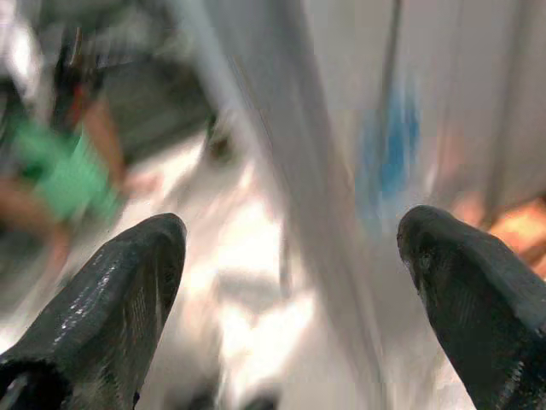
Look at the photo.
What depth does the camera see the point at (x=484, y=294) at (mm)? Answer in a sentence. -> It's roughly 65 mm from the lens.
Quick one: depth of the point at (x=453, y=224) (mm)? Tell me briefly. -> Looks like 83 mm.
Find the depth of the point at (x=410, y=259). Answer in mm. Answer in a sentence. -> Its depth is about 95 mm.
How far off is the point at (x=127, y=350) from the point at (x=322, y=351) (mm)? Tell me briefly. -> Just about 834 mm.
